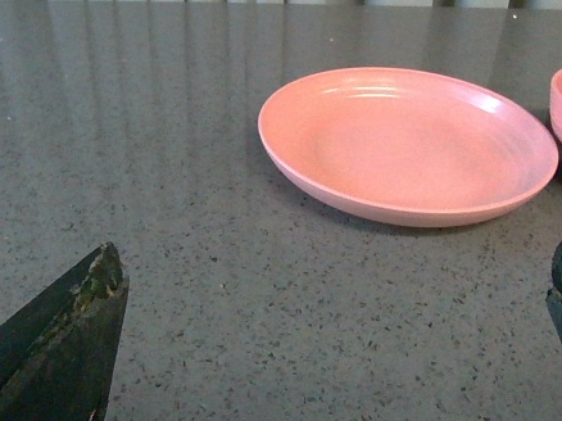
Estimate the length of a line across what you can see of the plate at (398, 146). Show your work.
Actual span ≈ 18.3 cm
Edge pixels: (258, 129), (556, 166)
Span in pixels = √((556 - 258)² + (166 - 129)²) = 300 px
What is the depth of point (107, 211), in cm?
30.5
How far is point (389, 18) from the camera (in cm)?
67.2
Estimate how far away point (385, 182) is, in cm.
32.8
